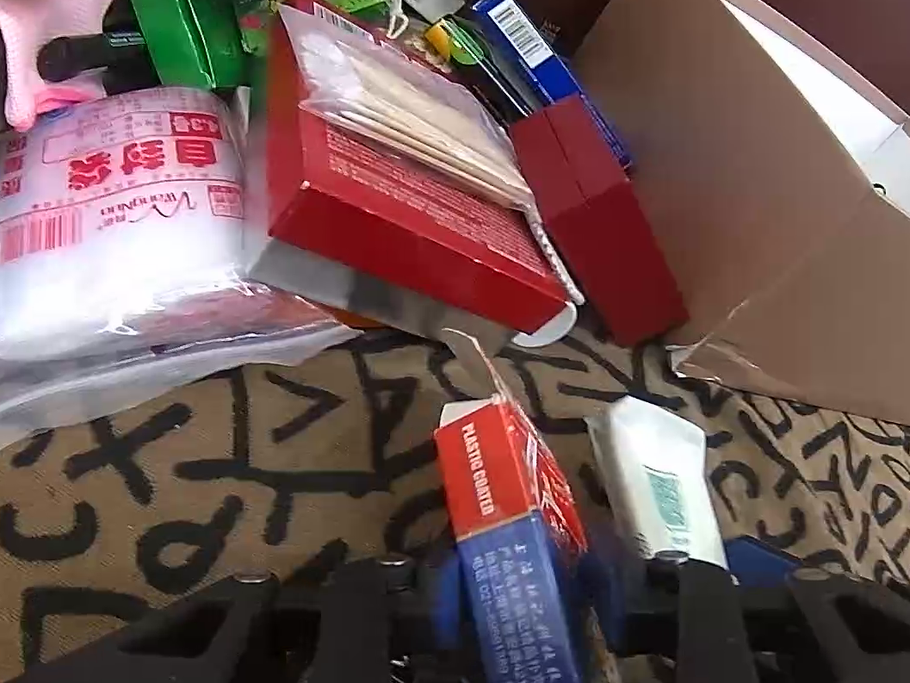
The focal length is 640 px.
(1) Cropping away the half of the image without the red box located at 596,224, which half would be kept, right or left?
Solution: right
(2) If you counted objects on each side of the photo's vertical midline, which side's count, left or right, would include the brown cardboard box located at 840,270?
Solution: right
